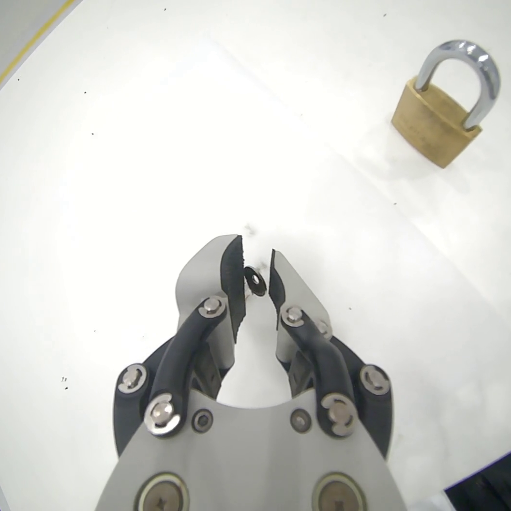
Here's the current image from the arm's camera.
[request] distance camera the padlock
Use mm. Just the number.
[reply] 117
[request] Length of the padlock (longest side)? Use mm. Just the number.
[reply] 58
